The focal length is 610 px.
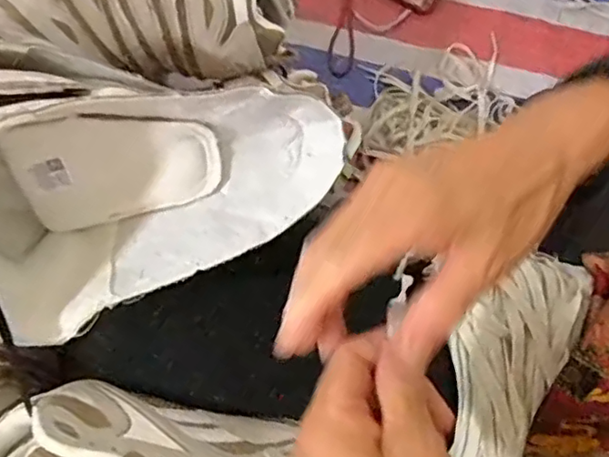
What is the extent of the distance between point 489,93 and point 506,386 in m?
0.52

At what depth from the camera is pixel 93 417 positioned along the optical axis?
0.36 meters

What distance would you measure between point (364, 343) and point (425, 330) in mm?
42

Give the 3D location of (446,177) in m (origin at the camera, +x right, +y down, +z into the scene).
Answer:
(0.054, -0.019, 0.224)

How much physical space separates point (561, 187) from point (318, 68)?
1.965ft

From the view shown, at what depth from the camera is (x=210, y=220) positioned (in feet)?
1.37

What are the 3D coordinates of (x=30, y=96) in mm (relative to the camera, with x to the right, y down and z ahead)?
(-154, -74, 356)

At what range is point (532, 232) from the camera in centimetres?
23.0

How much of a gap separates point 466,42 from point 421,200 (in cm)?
63.4

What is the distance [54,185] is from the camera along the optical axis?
0.42 m

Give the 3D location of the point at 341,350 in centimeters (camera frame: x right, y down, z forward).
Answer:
(1.7, 5.2, 25.6)

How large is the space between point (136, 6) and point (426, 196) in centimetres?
41.0

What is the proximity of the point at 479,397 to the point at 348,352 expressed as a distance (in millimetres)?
143

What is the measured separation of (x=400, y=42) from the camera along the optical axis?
2.629 feet

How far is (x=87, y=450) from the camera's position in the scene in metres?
0.33

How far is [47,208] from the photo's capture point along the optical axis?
0.42 metres

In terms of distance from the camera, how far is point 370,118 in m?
0.76

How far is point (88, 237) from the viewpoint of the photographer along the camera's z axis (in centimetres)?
44.0
